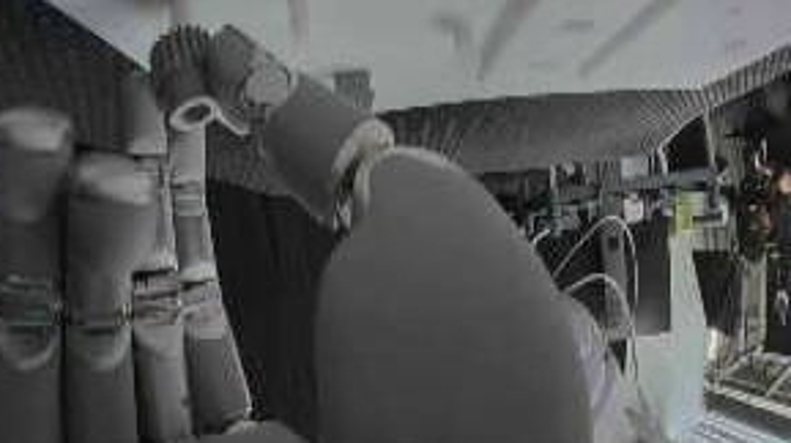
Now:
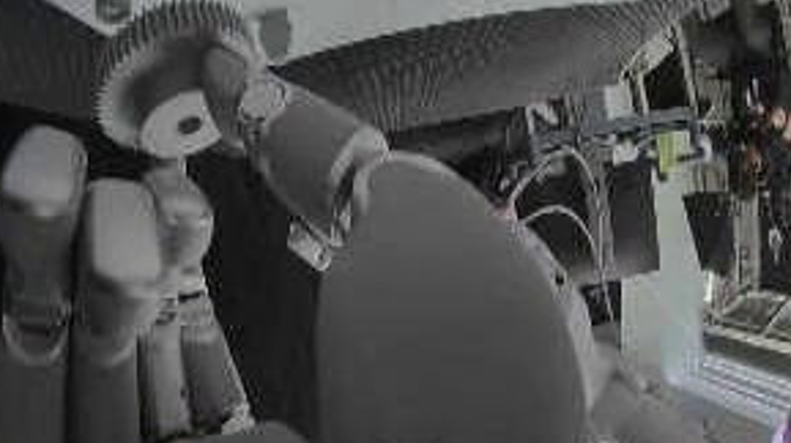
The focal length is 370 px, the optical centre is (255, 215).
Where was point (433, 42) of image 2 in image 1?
[493, 109]
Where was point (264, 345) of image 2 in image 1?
[269, 377]
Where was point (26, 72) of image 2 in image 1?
[56, 101]
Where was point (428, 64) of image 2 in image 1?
[484, 128]
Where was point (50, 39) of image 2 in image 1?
[91, 71]
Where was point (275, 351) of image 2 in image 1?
[279, 383]
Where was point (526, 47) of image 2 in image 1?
[582, 121]
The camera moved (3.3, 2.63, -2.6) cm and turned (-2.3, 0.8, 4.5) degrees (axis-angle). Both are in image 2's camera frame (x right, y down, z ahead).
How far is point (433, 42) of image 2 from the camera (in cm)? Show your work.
Match in image 1: (493, 109)
Lens distortion: too large to triangulate
Depth ≈ 28.1 cm
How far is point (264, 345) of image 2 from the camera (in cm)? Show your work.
Match in image 1: (269, 377)
Lens distortion: too large to triangulate
Depth ≈ 128.1 cm
